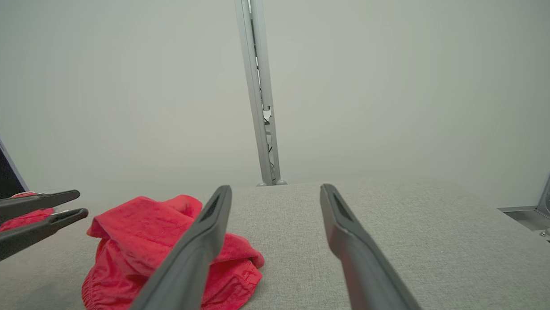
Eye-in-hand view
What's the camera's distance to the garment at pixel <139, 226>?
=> 188 mm.
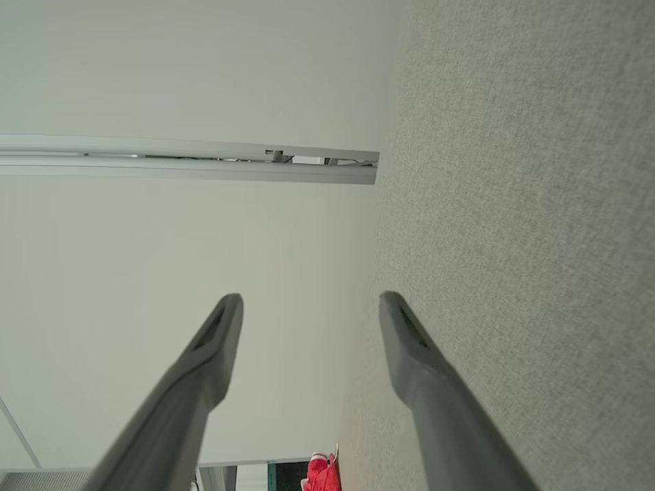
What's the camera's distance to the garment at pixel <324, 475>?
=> 621 mm.
